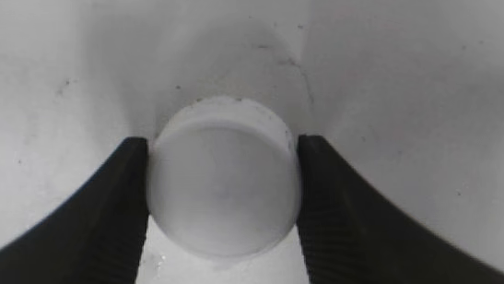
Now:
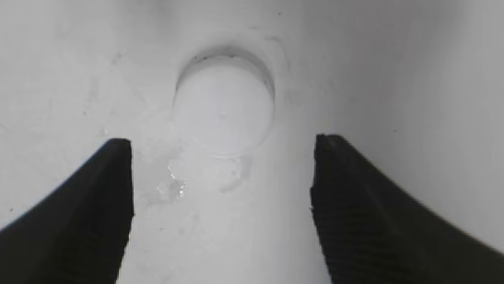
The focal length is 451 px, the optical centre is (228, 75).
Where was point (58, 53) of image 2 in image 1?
out of view
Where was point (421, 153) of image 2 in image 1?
[497, 226]
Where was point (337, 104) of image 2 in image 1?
[381, 157]
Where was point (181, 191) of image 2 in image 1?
[158, 268]
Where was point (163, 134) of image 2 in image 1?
hidden
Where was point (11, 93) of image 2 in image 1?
out of view
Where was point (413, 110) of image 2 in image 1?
[490, 167]
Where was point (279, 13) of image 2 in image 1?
[300, 26]
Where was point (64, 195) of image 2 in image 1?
on the gripper
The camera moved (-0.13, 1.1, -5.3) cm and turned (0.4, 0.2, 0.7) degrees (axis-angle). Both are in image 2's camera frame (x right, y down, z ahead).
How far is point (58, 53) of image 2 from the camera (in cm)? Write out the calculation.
Same point in image 1: out of view, so can't triangulate
Depth ~ 17.3 cm
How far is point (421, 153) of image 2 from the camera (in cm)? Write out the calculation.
Same point in image 1: (497, 226)
Lens distortion: small
Corrected for the turn = (497, 226) rotated by (-0.4, -0.2, -0.7) degrees = (497, 226)
Shift in x = 497 - 421 = 76 px
Pixels from centre = 497 - 228 = 269 px
Depth = (focal length * move right - pixels from centre * move ahead) / shift = (451 * (-0.13) - 269 * (-5.3)) / 76 = (-58.63 - (-1425.7)) / 76 = 1367.07 / 76 = 18.0 cm
